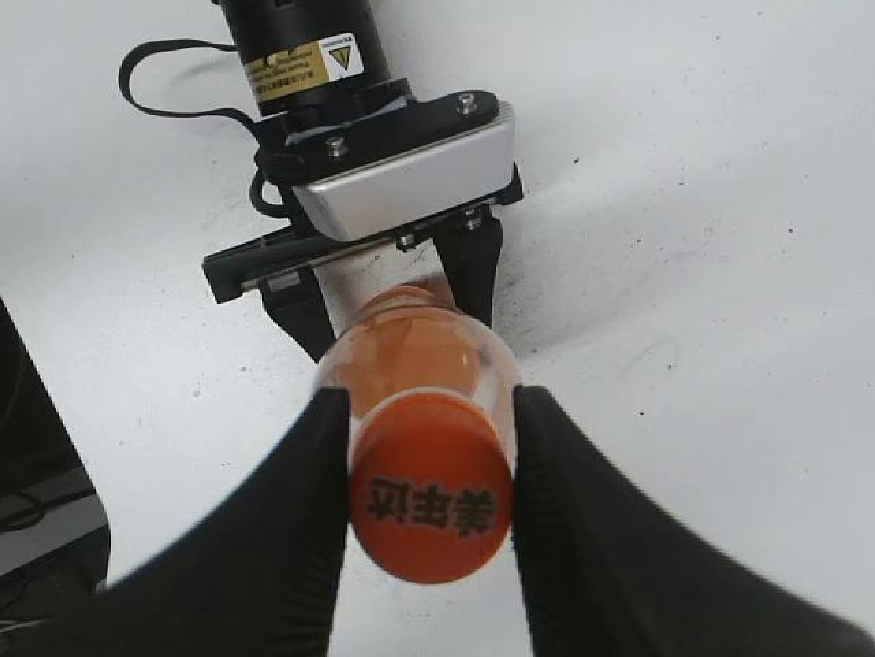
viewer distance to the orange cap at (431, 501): 104 millimeters
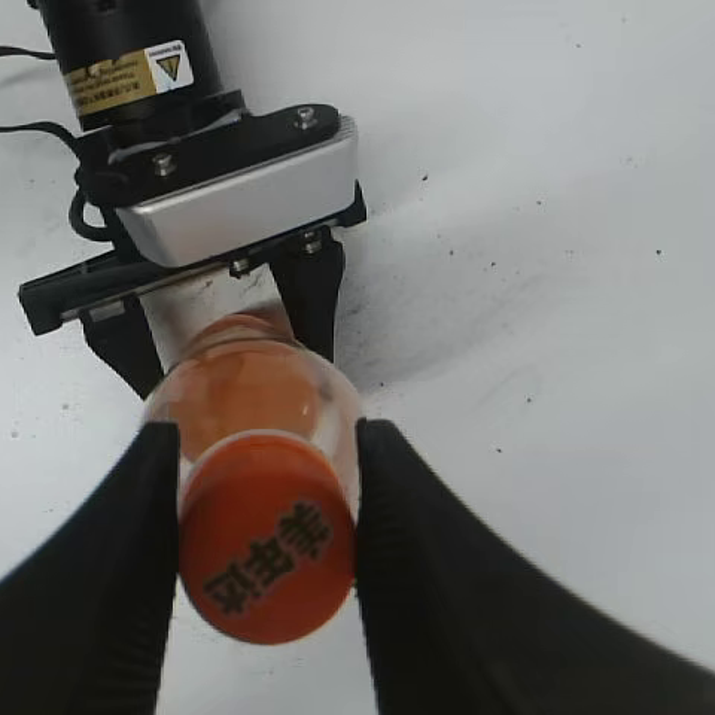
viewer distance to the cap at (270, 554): 105 millimeters
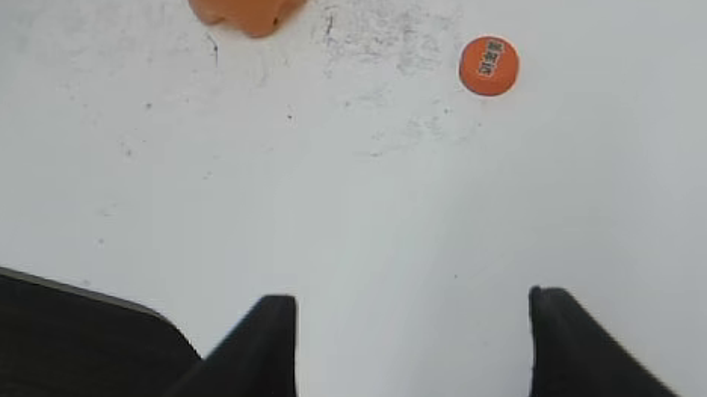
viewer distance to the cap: 357 millimeters
